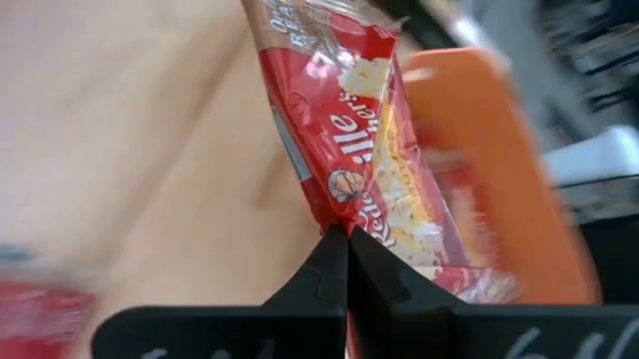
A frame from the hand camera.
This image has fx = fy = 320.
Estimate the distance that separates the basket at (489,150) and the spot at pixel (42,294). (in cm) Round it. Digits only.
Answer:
39
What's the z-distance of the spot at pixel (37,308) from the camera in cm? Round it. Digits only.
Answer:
18
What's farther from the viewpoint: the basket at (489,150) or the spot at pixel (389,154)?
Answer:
basket at (489,150)
